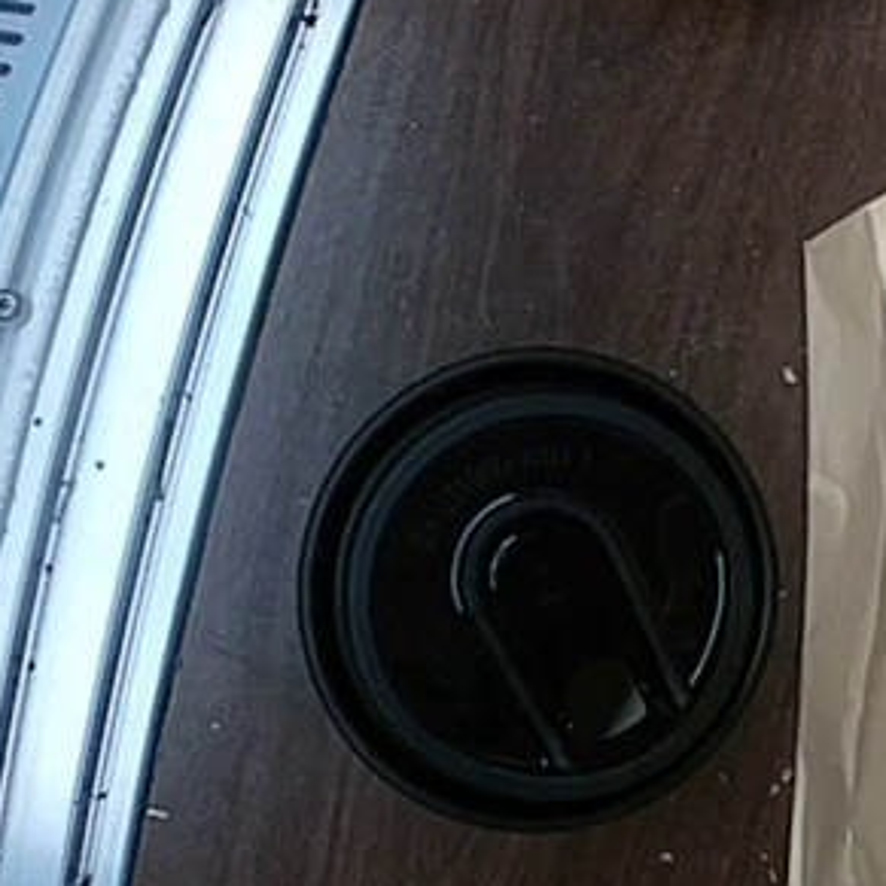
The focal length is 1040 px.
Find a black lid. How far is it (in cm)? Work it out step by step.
Location: (540, 576)
Edge pixels: (538, 351), (538, 826)
Span in the image = 826 - 351 = 475 px
Physical span ≈ 8.3 cm
Depth = focal length * physical span / span in the image = 1040 * 8.3 / 475 = 18.2 cm
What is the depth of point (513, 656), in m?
0.172
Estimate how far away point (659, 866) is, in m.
0.297
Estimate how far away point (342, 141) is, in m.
0.292
